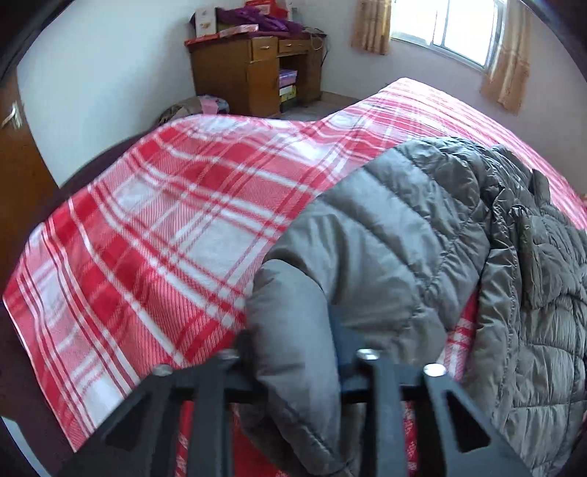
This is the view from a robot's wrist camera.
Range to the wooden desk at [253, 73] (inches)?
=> 42.0
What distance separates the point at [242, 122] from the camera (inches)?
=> 11.3
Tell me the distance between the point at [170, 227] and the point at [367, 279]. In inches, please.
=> 6.7
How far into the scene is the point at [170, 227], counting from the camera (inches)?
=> 7.2
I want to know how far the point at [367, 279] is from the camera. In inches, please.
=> 5.4
